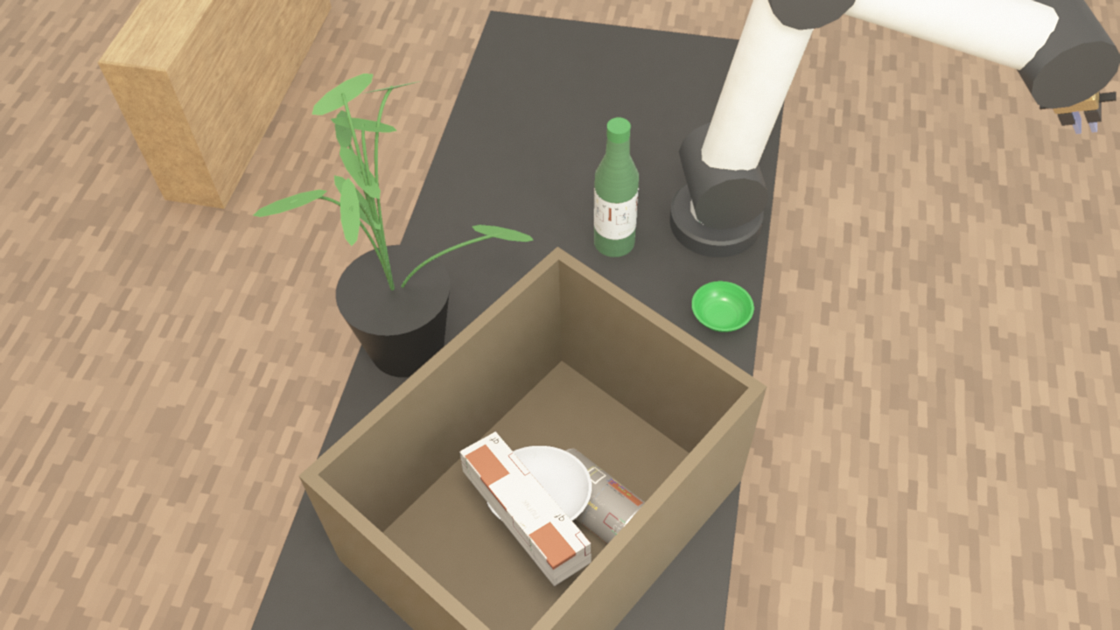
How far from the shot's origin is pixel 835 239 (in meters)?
2.374

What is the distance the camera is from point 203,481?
80.14 inches

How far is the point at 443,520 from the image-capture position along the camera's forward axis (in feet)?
4.092

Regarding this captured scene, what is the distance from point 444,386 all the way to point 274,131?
1674 millimetres

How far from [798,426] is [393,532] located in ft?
3.579

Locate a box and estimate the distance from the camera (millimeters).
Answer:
[526, 508], 1099 millimeters

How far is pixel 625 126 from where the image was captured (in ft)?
4.326

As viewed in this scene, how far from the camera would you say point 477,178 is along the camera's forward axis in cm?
158.6

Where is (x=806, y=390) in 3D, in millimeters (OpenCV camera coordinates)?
(514, 158, 2134)

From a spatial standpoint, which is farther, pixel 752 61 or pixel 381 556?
pixel 752 61

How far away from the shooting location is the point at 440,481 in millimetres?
1278

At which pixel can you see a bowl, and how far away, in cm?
(722, 306), 142.8 cm

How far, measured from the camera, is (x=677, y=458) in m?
1.290

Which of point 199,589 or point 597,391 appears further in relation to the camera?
point 199,589

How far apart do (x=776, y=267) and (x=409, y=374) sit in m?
1.202

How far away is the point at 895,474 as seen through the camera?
2017 mm

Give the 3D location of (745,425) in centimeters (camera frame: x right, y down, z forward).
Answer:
(20.4, 12.2, 112.2)

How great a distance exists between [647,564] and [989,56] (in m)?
0.725

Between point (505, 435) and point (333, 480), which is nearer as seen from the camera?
point (333, 480)
